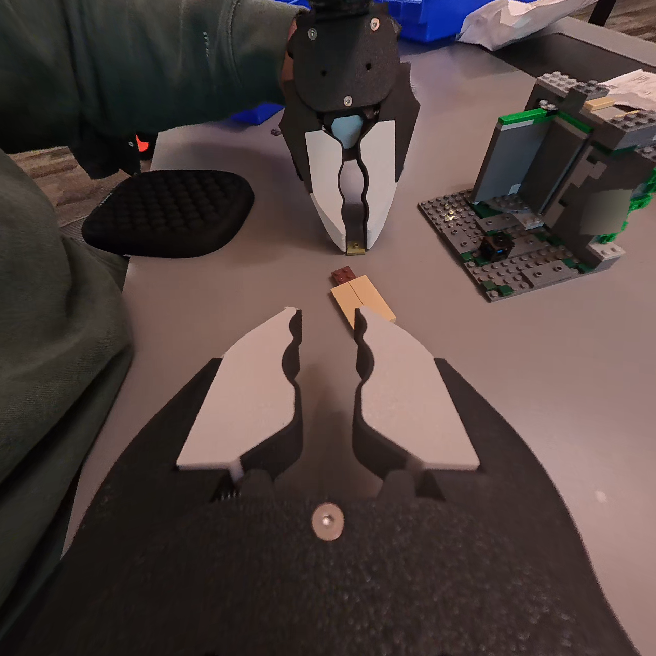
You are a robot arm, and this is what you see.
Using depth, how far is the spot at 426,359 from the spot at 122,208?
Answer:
approx. 0.355 meters
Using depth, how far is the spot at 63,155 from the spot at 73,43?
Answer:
approx. 3.005 meters
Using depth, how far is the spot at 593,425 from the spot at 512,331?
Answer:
approx. 0.068 meters
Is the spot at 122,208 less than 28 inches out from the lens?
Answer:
yes
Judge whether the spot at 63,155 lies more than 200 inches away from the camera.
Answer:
no
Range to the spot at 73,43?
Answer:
approx. 0.233 meters
